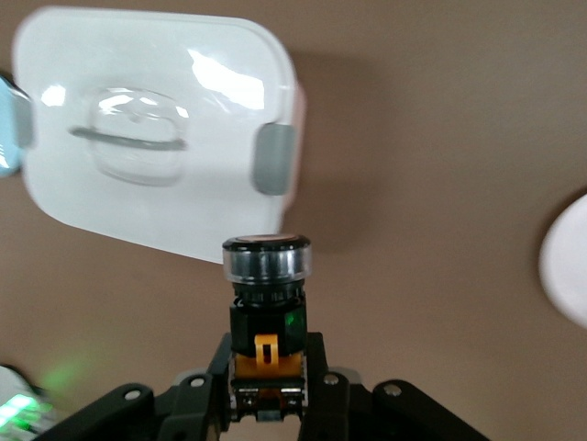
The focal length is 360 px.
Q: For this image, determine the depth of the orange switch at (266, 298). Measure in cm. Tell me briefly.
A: 12.9 centimetres from the camera.
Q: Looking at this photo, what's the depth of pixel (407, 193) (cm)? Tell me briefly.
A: It's 45.0 centimetres away.
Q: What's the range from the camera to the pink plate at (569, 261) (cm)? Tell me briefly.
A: Somewhere near 40.7 centimetres.
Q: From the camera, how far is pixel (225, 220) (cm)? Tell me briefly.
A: Estimated at 36.2 centimetres.
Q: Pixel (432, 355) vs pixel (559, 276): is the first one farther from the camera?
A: yes
